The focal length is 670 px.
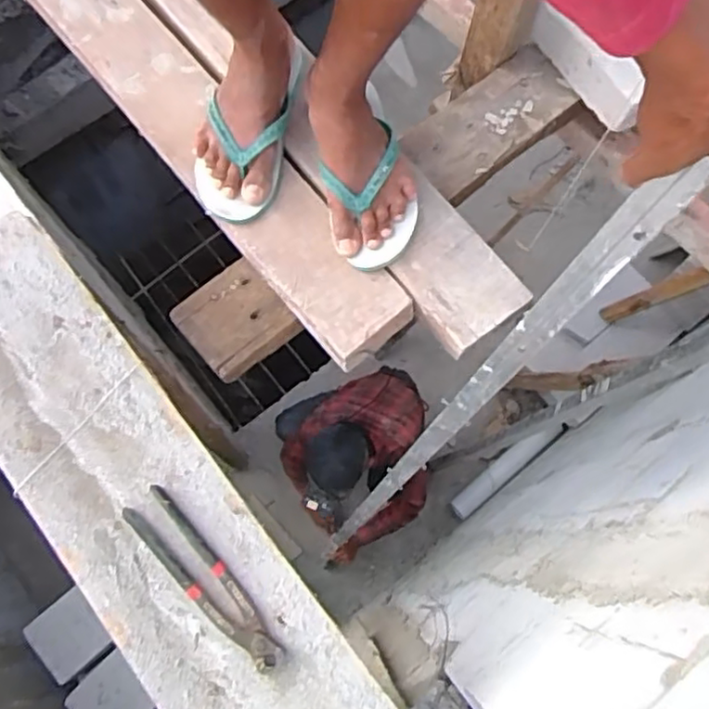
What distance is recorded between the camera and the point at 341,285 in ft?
2.747

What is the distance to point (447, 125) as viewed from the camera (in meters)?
0.963

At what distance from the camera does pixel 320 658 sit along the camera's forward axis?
674 mm

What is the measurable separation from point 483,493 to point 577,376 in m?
0.623

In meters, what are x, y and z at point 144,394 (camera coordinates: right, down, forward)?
(-0.234, 0.045, 0.749)

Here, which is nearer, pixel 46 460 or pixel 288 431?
pixel 46 460

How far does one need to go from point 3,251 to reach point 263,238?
303 mm

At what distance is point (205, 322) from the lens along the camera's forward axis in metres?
0.875

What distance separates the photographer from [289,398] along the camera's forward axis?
275.1 cm

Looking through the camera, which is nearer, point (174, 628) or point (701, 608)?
point (701, 608)

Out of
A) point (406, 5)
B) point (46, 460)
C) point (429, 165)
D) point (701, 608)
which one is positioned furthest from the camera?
point (429, 165)

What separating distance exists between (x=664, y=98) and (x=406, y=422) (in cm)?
180.9

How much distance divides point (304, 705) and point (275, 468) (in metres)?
2.111

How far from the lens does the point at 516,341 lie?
734 millimetres

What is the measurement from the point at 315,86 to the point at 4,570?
80.19 inches

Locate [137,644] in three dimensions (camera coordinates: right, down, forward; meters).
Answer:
(-0.215, 0.288, 0.668)

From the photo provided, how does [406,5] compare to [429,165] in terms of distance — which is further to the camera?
[429,165]

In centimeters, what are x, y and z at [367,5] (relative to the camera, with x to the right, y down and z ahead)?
(1.2, -33.7, 64.9)

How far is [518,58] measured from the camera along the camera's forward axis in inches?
38.44

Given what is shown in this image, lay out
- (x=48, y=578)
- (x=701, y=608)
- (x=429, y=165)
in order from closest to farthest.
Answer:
(x=701, y=608) < (x=429, y=165) < (x=48, y=578)

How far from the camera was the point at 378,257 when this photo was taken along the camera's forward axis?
0.828m

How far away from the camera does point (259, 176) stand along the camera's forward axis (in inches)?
33.00

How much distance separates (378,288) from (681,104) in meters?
0.486
